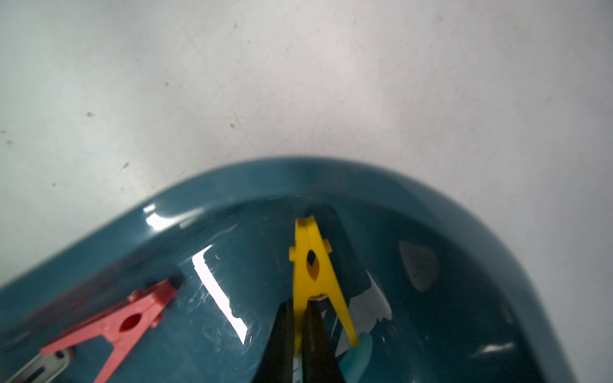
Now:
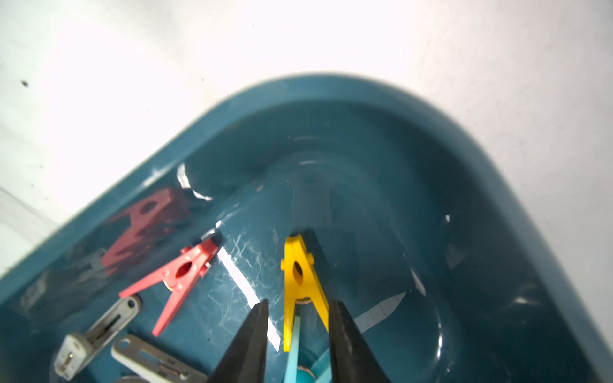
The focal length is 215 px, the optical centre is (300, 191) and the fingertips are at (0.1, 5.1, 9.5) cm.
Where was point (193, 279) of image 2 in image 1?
[144, 331]
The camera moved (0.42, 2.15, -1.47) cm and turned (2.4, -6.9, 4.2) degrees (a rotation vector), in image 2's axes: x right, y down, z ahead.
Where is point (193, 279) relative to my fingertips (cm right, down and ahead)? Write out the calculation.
Match in image 1: (144, 331)
Lens distortion: small
Corrected for the turn = (144, 331) rotated by (-2.4, 6.9, -4.2) degrees = (187, 343)
Shift in y = 343 - 279 = 64 px
Pixels from centre = 343 - 191 = 152 px
Depth = (focal length * move down - pixels from centre * move ahead) / shift = (215 * 2.15 - 152 * (-1.47)) / 64 = (462.25 - (-223.44)) / 64 = 685.69 / 64 = 10.7 cm
Right of the camera ≈ -5.3 cm
Down from the camera ≈ 4.1 cm
From the fingertips = (right, down, depth) - fingertips = (-5.3, 4.1, 10.7) - (0.1, 5.1, 9.5) = (-5.4, -1.0, 1.2) cm
Would the fingertips close on that exact spot? no
